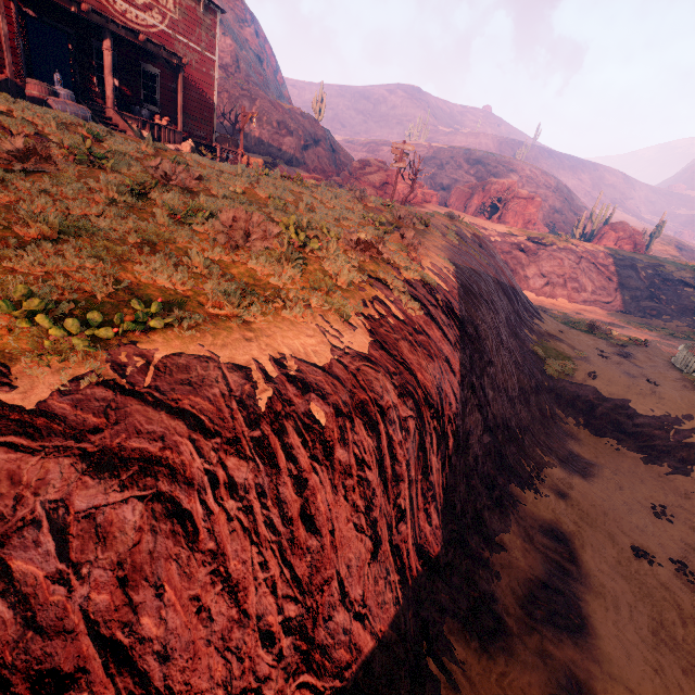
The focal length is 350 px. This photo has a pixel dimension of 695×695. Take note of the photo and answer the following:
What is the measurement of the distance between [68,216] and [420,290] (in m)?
7.44

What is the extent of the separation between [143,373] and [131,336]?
61cm

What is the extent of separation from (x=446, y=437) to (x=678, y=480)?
33.1 ft

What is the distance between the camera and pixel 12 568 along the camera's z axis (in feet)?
8.80

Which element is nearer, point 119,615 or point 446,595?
point 119,615

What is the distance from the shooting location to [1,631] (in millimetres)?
2562

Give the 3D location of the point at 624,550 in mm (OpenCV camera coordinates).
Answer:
(7036, 5136, 8812)

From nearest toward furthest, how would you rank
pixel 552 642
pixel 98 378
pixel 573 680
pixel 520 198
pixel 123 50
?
pixel 98 378, pixel 573 680, pixel 552 642, pixel 123 50, pixel 520 198

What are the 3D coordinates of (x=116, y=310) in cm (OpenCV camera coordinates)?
(-295, -48, 444)

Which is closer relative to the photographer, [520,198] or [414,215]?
[414,215]

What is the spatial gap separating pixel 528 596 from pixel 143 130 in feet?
63.4

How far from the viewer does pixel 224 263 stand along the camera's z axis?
6359 mm

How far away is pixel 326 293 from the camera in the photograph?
22.2ft

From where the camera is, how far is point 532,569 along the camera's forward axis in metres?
7.73

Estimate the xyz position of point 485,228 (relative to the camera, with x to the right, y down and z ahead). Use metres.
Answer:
(14.01, -12.03, 35.16)

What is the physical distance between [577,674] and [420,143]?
75.8m

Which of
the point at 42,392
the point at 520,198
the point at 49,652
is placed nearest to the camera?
the point at 49,652

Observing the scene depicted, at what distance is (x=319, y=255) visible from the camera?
7805 millimetres

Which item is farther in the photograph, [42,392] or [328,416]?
[328,416]

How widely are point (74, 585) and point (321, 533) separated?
2.47m

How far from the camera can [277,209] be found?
9.86 m

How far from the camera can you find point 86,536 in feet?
9.73

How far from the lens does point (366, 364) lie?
5688 millimetres
